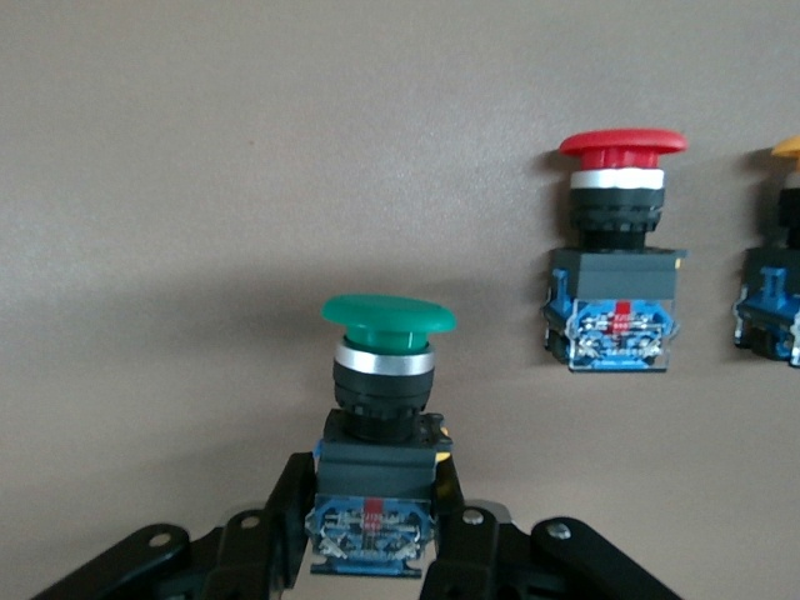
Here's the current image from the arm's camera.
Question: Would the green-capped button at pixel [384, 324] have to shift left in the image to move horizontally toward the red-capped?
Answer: No.

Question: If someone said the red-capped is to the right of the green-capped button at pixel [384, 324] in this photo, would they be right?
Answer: Yes.

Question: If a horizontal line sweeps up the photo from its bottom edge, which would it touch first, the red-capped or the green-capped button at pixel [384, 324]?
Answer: The green-capped button.

